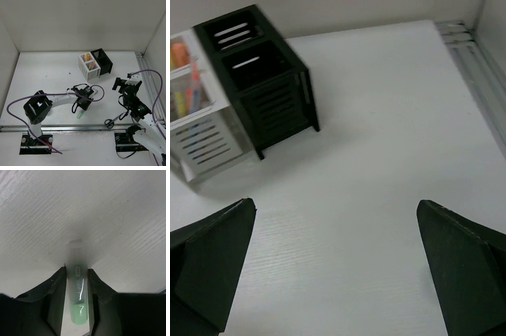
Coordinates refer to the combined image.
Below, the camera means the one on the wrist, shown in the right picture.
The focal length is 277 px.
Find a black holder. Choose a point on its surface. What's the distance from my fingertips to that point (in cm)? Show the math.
Where the fingertips would meet: at (334, 205), depth ≈ 14.9 cm
Black holder: at (269, 90), depth ≈ 35.3 cm
Forward = object depth - fingertip depth = 35.3 - 14.9 = 20.4 cm
Right of the fingertips ≈ -8.3 cm
Down from the fingertips ≈ -11.9 cm
Straight-line distance = sqrt(forward^2 + right^2 + down^2) = sqrt(20.4^2 + (-8.3)^2 + (-11.9)^2) = 25.0 cm
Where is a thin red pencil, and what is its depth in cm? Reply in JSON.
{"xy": [195, 80], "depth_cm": 35.2}
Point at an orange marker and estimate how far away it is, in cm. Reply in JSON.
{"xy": [179, 52], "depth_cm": 39.8}
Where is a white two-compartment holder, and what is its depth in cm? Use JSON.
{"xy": [189, 133], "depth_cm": 33.4}
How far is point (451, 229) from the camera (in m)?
0.103
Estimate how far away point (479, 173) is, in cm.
39.6
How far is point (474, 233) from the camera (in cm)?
9.2
